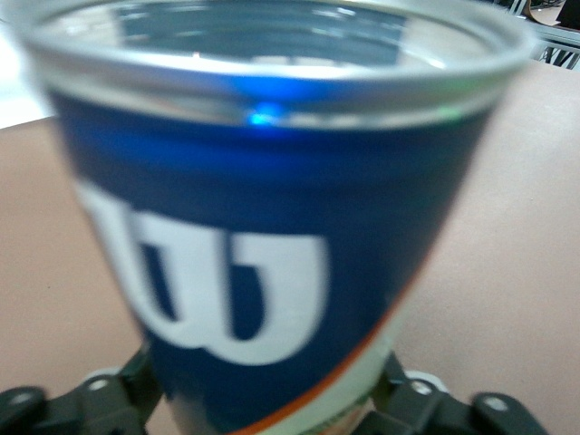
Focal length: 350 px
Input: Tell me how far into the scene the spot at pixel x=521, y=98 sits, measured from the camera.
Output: Approximately 25.6 in.
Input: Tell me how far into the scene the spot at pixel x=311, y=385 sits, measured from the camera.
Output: Approximately 5.2 in.
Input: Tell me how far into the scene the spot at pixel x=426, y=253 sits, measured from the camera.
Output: Approximately 10.9 in.
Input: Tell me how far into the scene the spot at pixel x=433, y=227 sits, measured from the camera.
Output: Approximately 10.1 in.
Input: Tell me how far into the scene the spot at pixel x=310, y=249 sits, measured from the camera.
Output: Approximately 5.5 in.
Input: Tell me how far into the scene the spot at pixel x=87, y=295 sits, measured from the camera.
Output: Approximately 9.8 in.
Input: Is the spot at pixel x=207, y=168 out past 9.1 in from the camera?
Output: No.
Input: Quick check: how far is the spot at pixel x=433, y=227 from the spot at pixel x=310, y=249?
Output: Approximately 5.9 in.
